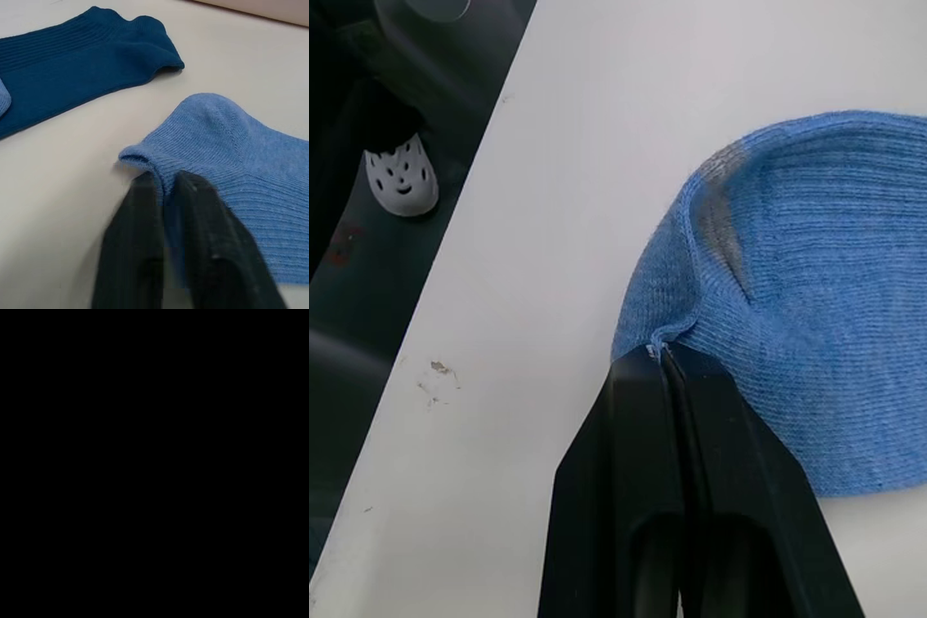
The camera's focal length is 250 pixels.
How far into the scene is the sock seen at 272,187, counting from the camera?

4.6 inches.

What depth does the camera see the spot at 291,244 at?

4.1 inches.

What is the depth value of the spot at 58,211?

3.8 inches.

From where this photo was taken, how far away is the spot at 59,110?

5.0 inches.

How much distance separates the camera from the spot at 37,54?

6.0 inches.

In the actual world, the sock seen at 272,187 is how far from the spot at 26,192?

4.1 inches.

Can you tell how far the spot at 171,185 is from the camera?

3.8 inches.

